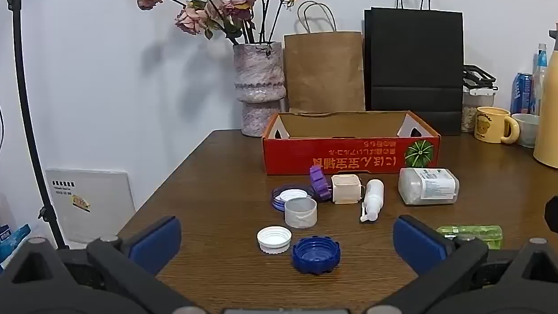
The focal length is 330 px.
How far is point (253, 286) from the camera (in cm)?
33.0
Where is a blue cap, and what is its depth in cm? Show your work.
Location: (316, 254)
Edge pixels: (292, 253), (340, 257)
Size in the image = sqrt((340 - 292)**2 + (257 - 253)**2) = 48 px
Real size ~ 5.3 cm
Distance from the camera = focal length * real size / size in the image = 330 * 5.3 / 48 = 36.4 cm
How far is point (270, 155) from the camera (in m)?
0.611
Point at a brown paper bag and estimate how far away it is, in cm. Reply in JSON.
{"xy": [323, 64], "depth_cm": 86.0}
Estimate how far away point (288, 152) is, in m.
0.605
